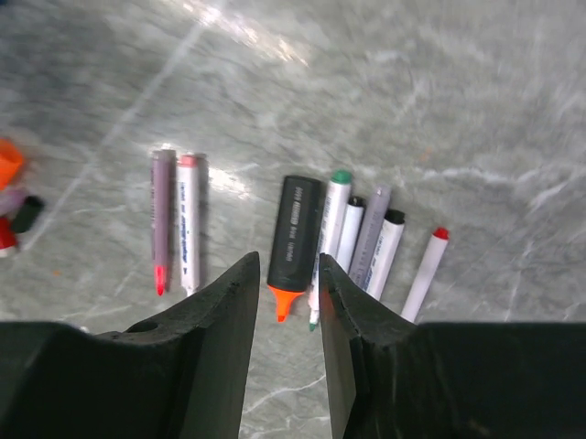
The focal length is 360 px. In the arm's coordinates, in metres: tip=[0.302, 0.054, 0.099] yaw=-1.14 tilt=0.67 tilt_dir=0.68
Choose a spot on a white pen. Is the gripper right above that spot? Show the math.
White pen: pixel (188, 183)
Where the gripper would land: (317, 219)
Gap right in the picture ≈ -0.088 m
Gap up in the picture ≈ 0.019 m
Picture right, in the arm's axes = (cos(yaw), sin(yaw)) = (cos(-1.14), sin(-1.14)) = (0.418, -0.909)
Picture up, in the arm's axes = (-sin(yaw), cos(yaw)) = (0.909, 0.418)
Move = gap right × picture right + gap up × picture up = -0.088 × (0.418, -0.909) + 0.019 × (0.909, 0.418) = (-0.020, 0.088) m
New position = tip + move = (0.302, 0.054) + (-0.020, 0.088) = (0.282, 0.142) m
Length of the move = √((-0.020)² + 0.088²) = 0.090 m
Lined up (within 0.02 m)? 0.090 ≥ 0.02, so no
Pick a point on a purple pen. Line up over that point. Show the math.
Purple pen: pixel (163, 157)
Where the gripper would land: (317, 219)
Gap right in the picture ≈ -0.108 m
Gap up in the picture ≈ 0.036 m
Picture right, in the arm's axes = (cos(yaw), sin(yaw)) = (cos(-1.14), sin(-1.14)) = (0.418, -0.909)
Picture up, in the arm's axes = (-sin(yaw), cos(yaw)) = (0.909, 0.418)
Move = gap right × picture right + gap up × picture up = -0.108 × (0.418, -0.909) + 0.036 × (0.909, 0.418) = (-0.012, 0.113) m
New position = tip + move = (0.302, 0.054) + (-0.012, 0.113) = (0.290, 0.167) m
Length of the move = √((-0.012)² + 0.113²) = 0.114 m
Lined up before moving (within 0.02 m)? 0.114 ≥ 0.02, so no
